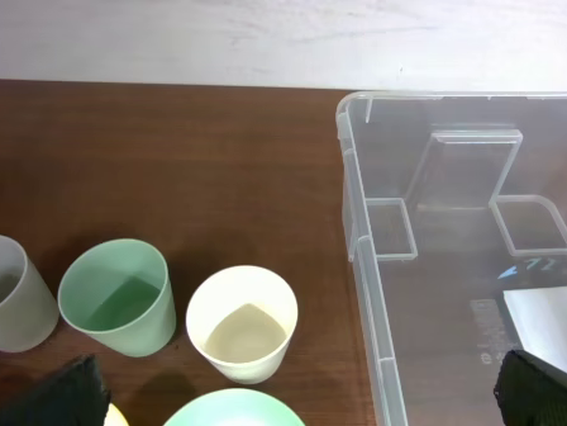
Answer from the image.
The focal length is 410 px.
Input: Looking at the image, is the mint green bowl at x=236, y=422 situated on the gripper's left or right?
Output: Left
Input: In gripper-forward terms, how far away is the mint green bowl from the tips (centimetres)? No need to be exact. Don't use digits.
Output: Fourteen centimetres
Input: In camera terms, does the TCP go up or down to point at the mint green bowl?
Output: Down
